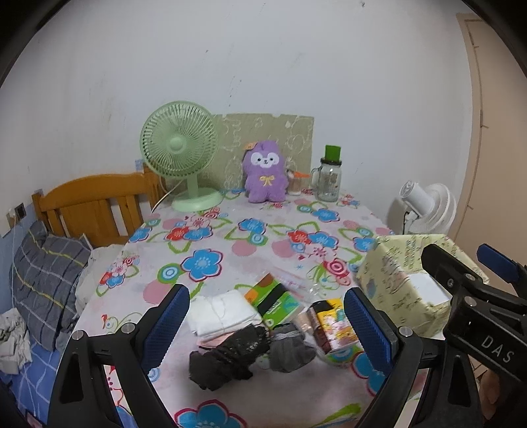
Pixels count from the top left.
Judging by eye, the purple plush toy is 61.1cm from the camera.
Edge to edge, the purple plush toy spans 12.2cm.
The grey cloth located at (x=290, y=353) and the white floor fan located at (x=432, y=205) differ in depth, and the closer of them is the grey cloth.
